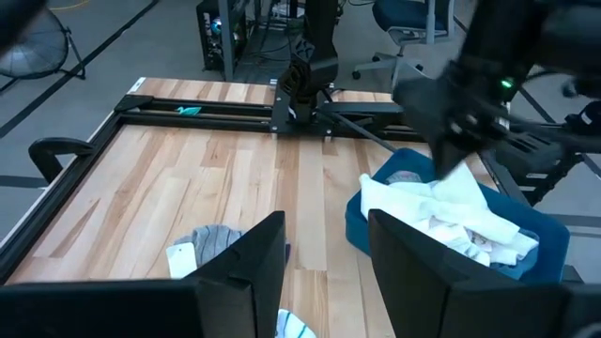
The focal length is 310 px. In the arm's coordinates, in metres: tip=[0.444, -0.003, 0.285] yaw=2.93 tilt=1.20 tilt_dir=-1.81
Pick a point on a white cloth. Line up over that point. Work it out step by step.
White cloth: pixel (441, 201)
Where the gripper would land: below the image
Gap right in the image ≈ 0.190 m
Gap up in the image ≈ 0.215 m
Image right, in the arm's axes = (cos(yaw), sin(yaw)) = (cos(2.93), sin(2.93)) = (-0.978, 0.210)
Image up, in the arm's axes = (-sin(yaw), cos(yaw)) = (-0.210, -0.978)
Move = gap right × image right + gap up × image up = 0.190 × (-0.978, 0.210) + 0.215 × (-0.210, -0.978) = (-0.231, -0.170) m
Goal = tip + move = (0.444, -0.003) + (-0.231, -0.170) = (0.213, -0.173) m
Length of the move = √((-0.231)² + (-0.170)²) = 0.287 m
Lined up to begin with (within 0.02 m)? 0.287 ≥ 0.02, so no
